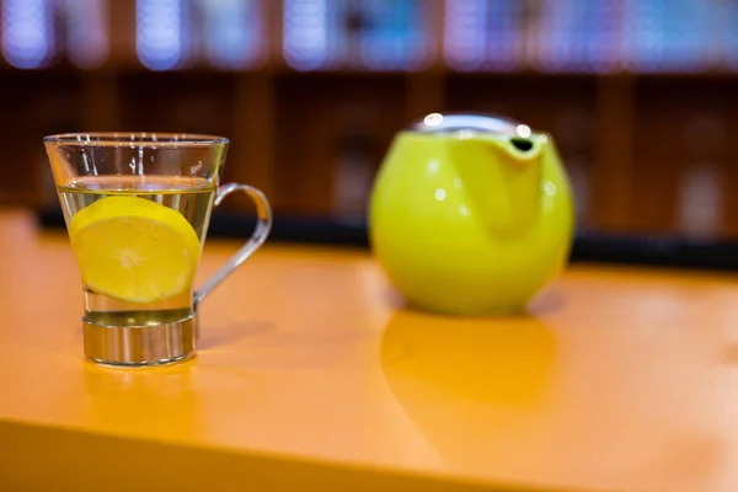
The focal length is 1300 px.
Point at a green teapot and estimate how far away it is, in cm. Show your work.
Pixel: (471, 214)
Endpoints: (385, 158), (557, 273)
Apparent size = sqrt((557 - 385)^2 + (273 - 158)^2) = 207 px
Actual size ≈ 11.5 cm
Distance = focal length * actual size / apparent size = 1300 * 11.5 / 207 = 72.2 cm
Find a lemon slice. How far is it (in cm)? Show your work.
Pixel: (134, 249)
Endpoints: (69, 230), (196, 267)
Apparent size = sqrt((196 - 69)^2 + (267 - 230)^2) = 132 px
Actual size ≈ 6.0 cm
Distance = focal length * actual size / apparent size = 1300 * 6.0 / 132 = 59.1 cm
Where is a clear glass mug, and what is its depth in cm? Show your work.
Pixel: (144, 236)
Endpoints: (139, 133), (146, 364)
Apparent size = sqrt((146 - 139)^2 + (364 - 133)^2) = 231 px
Actual size ≈ 10.6 cm
Distance = focal length * actual size / apparent size = 1300 * 10.6 / 231 = 59.7 cm
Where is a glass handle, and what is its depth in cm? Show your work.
Pixel: (247, 246)
Endpoints: (196, 309), (260, 191)
Apparent size = sqrt((260 - 196)^2 + (309 - 191)^2) = 134 px
Actual size ≈ 6.6 cm
Distance = focal length * actual size / apparent size = 1300 * 6.6 / 134 = 64.0 cm
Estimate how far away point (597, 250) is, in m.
0.952
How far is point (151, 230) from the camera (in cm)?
58.4
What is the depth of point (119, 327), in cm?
59.2
